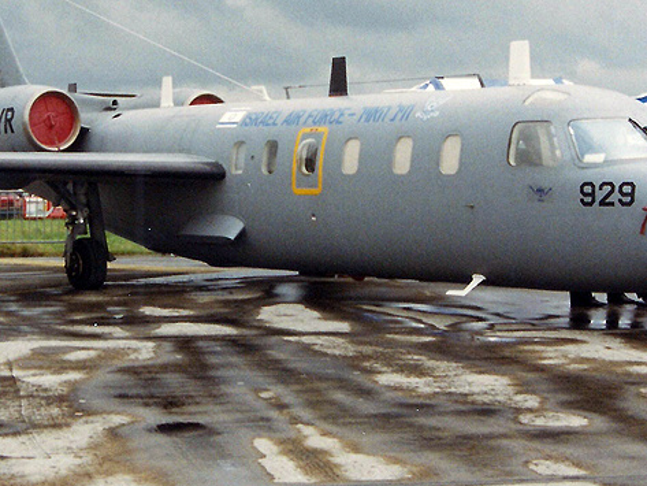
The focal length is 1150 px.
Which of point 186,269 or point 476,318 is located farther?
point 186,269

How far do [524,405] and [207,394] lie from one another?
7.41 ft

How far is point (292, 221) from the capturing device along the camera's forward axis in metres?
14.4

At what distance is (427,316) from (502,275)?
1.46 meters

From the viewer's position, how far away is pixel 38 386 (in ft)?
28.7

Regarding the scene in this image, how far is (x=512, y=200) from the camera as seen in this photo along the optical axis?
11826 mm

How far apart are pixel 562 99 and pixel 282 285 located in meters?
6.77

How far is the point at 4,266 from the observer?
2150cm

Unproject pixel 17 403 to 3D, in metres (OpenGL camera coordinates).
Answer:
(-2.16, -1.13, -8.12)

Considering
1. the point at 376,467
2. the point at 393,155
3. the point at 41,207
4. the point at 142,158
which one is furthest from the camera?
the point at 41,207

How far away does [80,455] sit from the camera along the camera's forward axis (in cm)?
658

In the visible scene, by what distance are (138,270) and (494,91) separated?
32.7 ft

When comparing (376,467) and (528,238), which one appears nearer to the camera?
(376,467)

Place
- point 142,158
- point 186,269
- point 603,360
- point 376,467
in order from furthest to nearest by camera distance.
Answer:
point 186,269
point 142,158
point 603,360
point 376,467

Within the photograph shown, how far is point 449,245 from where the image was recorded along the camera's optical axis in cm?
1248

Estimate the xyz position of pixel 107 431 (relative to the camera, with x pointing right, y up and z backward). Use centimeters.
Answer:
(-135, -117, -720)

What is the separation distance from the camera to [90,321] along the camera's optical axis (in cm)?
1293

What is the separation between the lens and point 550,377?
9222 mm

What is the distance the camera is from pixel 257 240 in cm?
1501

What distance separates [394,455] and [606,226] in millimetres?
5197

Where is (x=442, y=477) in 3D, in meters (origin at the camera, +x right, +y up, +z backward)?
(0.61, -1.21, -6.13)

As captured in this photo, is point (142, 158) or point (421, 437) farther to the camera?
point (142, 158)

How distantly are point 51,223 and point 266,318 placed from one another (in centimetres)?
2150
